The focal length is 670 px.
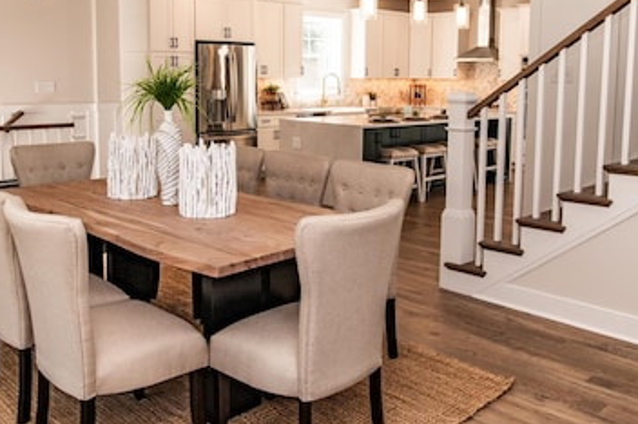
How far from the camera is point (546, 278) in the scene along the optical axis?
3.92 metres

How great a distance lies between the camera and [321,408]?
289cm

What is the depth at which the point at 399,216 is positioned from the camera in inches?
94.4

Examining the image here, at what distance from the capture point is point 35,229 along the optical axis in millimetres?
2161

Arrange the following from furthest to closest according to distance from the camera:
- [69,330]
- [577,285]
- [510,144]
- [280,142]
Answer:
1. [510,144]
2. [280,142]
3. [577,285]
4. [69,330]

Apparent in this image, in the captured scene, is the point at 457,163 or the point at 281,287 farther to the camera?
the point at 457,163

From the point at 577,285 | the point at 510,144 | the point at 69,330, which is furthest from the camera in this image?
the point at 510,144

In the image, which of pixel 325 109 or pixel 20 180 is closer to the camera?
pixel 20 180

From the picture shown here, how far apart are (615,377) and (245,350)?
183cm

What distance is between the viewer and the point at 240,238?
259cm

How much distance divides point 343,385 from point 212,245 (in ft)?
2.20

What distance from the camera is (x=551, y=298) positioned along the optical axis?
3.91m

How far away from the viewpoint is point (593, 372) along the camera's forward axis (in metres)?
3.25

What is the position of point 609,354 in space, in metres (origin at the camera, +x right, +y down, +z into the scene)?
(1.44, 0.70, 3.45)

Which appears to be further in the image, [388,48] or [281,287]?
[388,48]

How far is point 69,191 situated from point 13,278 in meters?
1.10

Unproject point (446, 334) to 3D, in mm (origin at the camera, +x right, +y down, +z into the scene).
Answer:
(681, 644, 3691)

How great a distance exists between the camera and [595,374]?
10.6 ft

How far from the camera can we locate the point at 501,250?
4.07 meters

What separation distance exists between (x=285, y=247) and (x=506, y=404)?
4.04ft

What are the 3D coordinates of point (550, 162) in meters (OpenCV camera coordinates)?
(1.70, -0.37, 4.95)

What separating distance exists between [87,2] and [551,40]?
4823 millimetres

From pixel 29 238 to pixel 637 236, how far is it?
2.90 m
